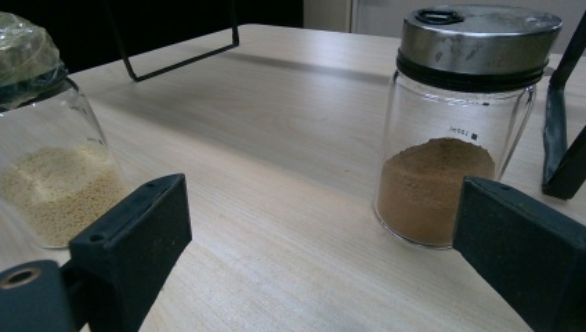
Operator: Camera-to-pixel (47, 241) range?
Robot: 6.6 in
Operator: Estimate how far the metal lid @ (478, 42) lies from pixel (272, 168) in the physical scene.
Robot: 6.1 in
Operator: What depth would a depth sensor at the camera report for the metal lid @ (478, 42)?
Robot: 3.9 in
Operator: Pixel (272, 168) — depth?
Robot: 9.0 in
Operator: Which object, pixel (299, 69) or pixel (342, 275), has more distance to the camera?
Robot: pixel (299, 69)
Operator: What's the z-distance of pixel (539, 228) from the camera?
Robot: 2.6 in
